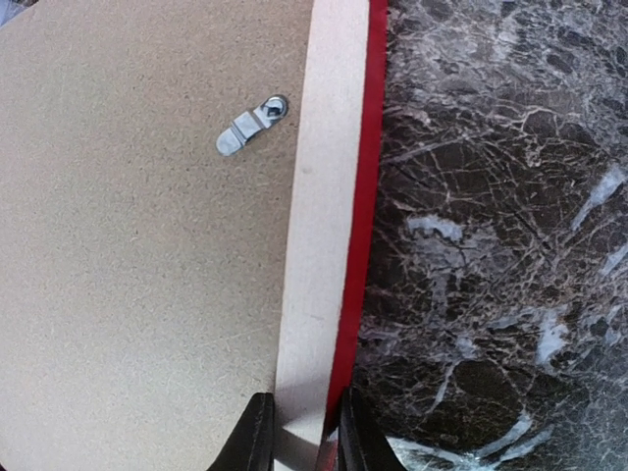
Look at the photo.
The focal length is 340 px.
Question: From where the camera stands, is the spot at column 111, row 357 or the metal turn clip @ column 250, row 126 closer?
Answer: metal turn clip @ column 250, row 126

Question: From where the camera stands, is the spot at column 209, row 163 or the spot at column 56, row 216 closer?
Answer: spot at column 209, row 163

Question: From where the camera stands, is the spot at column 327, row 160 or the spot at column 198, row 22 closer?
Answer: spot at column 327, row 160

